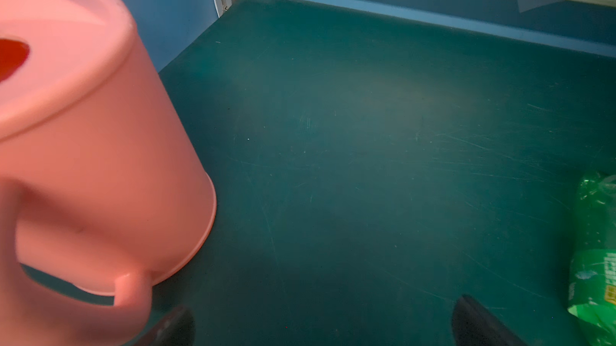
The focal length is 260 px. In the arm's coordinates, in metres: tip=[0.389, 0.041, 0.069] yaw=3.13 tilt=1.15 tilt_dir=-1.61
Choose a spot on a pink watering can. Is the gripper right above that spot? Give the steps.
Pink watering can: pixel (86, 192)
Spot straight below the gripper: (310, 339)
Offset right in the image ≈ -0.081 m
Offset up in the image ≈ 0.030 m
Image right, in the arm's axes = (cos(yaw), sin(yaw)) = (cos(3.13), sin(3.13)) = (-1.000, 0.012)
Image up, in the arm's axes = (-sin(yaw), cos(yaw)) = (-0.012, -1.000)
Move = offset right * image right + offset up * image up = -0.081 * (-1.000, 0.012) + 0.030 * (-0.012, -1.000) = (0.081, -0.031) m
Target = tip + move = (0.389, 0.041) + (0.081, -0.031) = (0.470, 0.010) m
Distance to move = sqrt(0.081^2 + (-0.031)^2) = 0.087 m
Lined up (within 0.02 m)? 0.087 >= 0.02, so no
